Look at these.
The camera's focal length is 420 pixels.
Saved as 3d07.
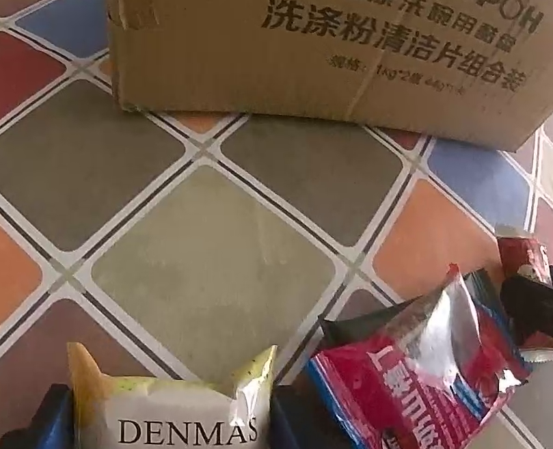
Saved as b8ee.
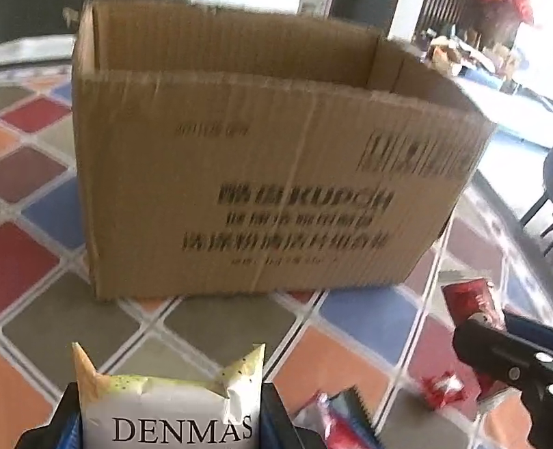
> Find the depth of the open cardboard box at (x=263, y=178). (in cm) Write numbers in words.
Twenty centimetres
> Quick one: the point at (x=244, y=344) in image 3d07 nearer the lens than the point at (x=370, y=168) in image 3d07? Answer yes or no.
Yes
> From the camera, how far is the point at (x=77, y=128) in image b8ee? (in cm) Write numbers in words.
Sixteen centimetres
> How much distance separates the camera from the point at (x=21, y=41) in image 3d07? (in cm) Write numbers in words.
Eighteen centimetres
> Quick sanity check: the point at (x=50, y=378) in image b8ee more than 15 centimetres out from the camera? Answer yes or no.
Yes
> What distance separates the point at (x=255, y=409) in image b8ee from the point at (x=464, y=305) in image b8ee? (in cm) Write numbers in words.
Twelve centimetres
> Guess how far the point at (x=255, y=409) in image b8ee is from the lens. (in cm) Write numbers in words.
Ten centimetres
